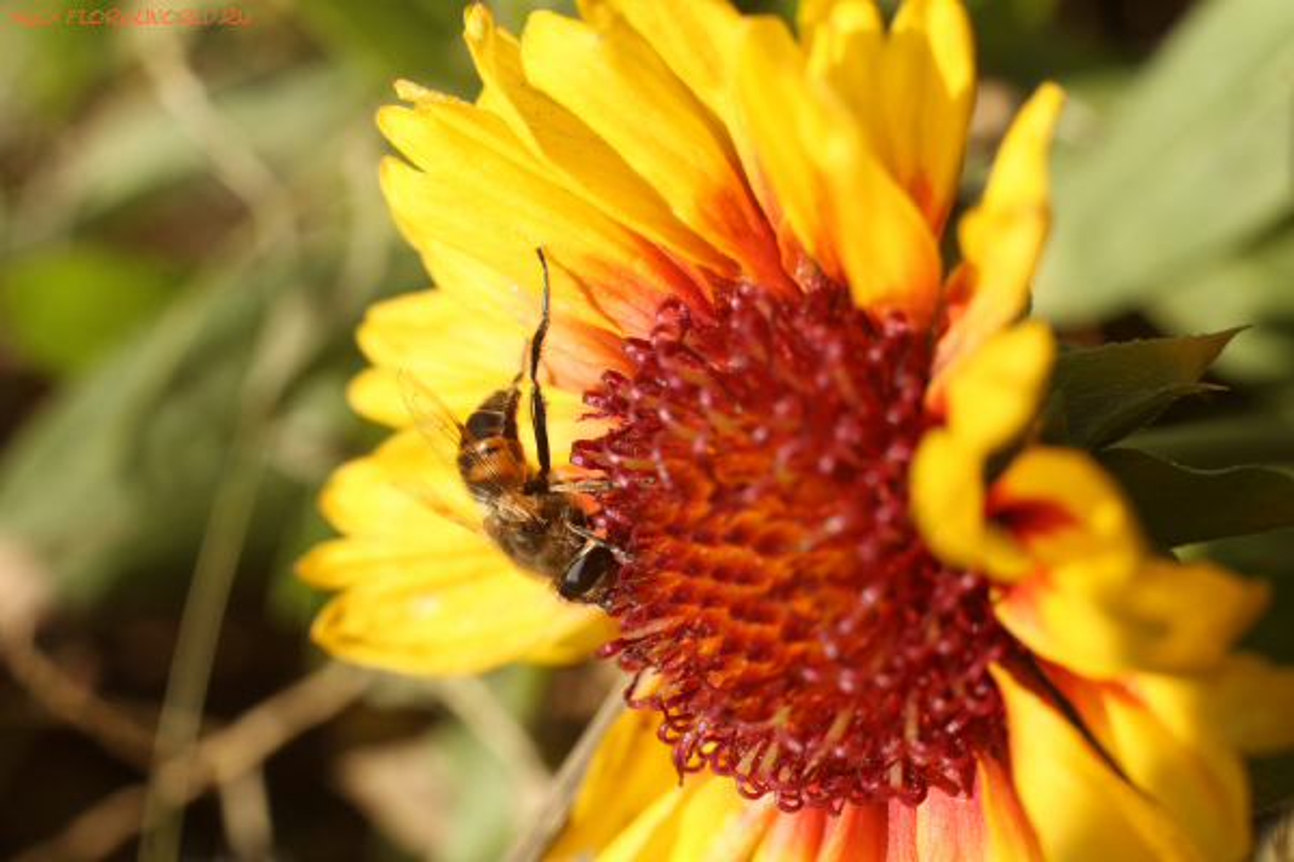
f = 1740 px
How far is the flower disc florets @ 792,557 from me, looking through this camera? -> ~3.1 in.
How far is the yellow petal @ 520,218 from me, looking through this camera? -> ~3.3 in.
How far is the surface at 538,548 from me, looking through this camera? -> ~3.5 in.
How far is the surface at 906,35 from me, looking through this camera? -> ~2.9 in.
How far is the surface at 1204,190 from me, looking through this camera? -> ~4.0 in.
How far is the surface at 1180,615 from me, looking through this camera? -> ~2.5 in.
